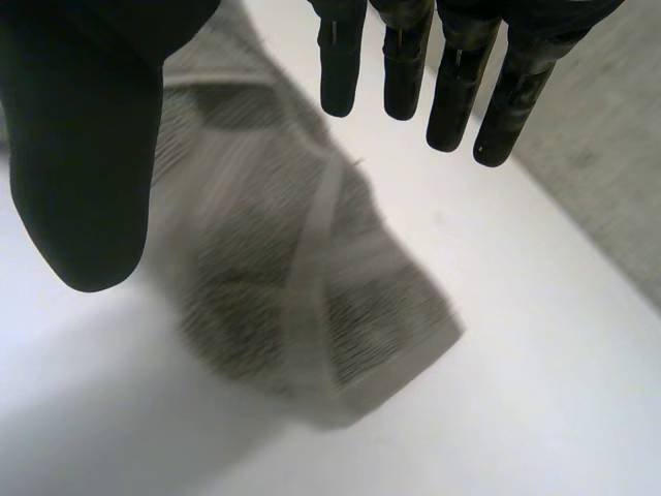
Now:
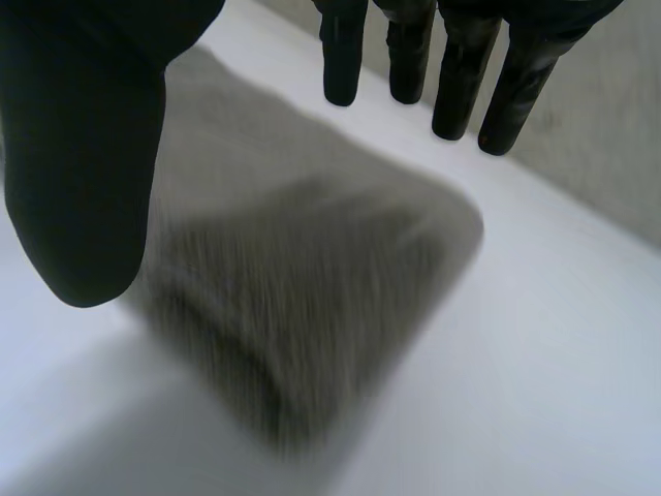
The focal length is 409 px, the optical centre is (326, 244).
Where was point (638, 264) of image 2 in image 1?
[632, 317]
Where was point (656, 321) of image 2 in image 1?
[625, 373]
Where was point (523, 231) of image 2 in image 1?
[523, 259]
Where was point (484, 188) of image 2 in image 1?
[500, 210]
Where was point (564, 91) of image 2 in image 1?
[608, 133]
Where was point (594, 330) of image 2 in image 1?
[558, 365]
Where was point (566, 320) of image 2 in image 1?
[533, 350]
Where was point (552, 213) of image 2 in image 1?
[561, 248]
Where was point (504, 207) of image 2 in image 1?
[513, 232]
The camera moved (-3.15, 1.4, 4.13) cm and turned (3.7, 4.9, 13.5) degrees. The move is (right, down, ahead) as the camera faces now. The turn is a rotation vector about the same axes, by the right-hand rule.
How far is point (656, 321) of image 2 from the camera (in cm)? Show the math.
In image 1: (625, 373)
Lens distortion: small
Corrected for the turn = (625, 373) rotated by (-3.7, -4.9, -13.5) degrees = (602, 327)
Parallax in x = 602 - 656 = -54 px
Pixels from centre = 602 - 326 = 276 px
Depth = (focal length × move right - pixels from centre × move ahead) / parallax = (409 × (-3.15) - 276 × 4.13) / (-54) = (-1288.35 - 1139.88) / (-54) = -2428.23 / (-54) = 45.0 cm
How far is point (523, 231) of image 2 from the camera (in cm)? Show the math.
In image 1: (523, 259)
Lens distortion: small
Corrected for the turn = (523, 259) rotated by (-3.7, -4.9, -13.5) degrees = (483, 243)
Parallax in x = 483 - 523 = -40 px
Pixels from centre = 483 - 326 = 157 px
Depth = (focal length × move right - pixels from centre × move ahead) / parallax = (409 × (-3.15) - 157 × 4.13) / (-40) = (-1288.35 - 648.41) / (-40) = -1936.76 / (-40) = 48.4 cm
